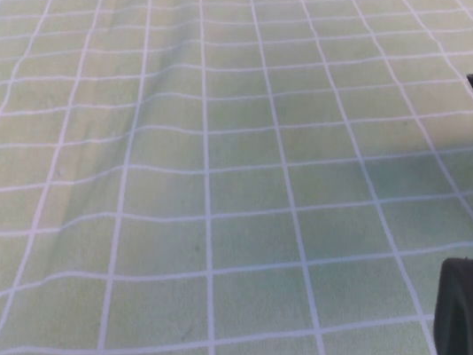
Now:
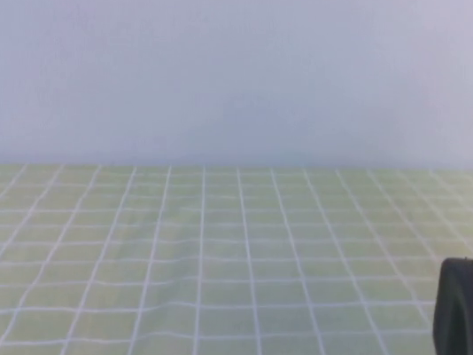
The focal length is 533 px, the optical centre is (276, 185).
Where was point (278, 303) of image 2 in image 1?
[288, 65]
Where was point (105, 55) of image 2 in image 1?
out of view
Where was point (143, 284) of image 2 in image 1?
[141, 52]
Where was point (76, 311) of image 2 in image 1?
[73, 81]
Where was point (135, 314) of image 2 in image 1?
[135, 81]
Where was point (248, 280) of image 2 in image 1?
[255, 44]
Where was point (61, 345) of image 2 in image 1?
[62, 112]
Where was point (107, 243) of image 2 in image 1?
[97, 13]
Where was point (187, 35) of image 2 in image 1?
out of view
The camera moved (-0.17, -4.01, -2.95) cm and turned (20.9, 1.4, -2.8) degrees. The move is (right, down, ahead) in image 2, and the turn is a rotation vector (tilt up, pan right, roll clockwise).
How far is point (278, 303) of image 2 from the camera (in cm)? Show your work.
Same point in image 1: (288, 65)
Lens distortion: small
Without the rotation = (288, 65) rotated by (-20.9, -1.4, 2.8) degrees = (276, 262)
Shift in y = 262 - 303 = -41 px
Pixels from centre = 262 - 185 = 77 px
Depth = (focal length * move down - pixels from centre * move ahead) / shift = (533 * (-4.01) - 77 * (-2.95)) / (-41) = (-2137.33 - (-227.15)) / (-41) = -1910.18 / (-41) = 46.6 cm
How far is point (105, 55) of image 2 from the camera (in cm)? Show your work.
Same point in image 1: out of view, so can't triangulate
Estimated depth: about 71.3 cm
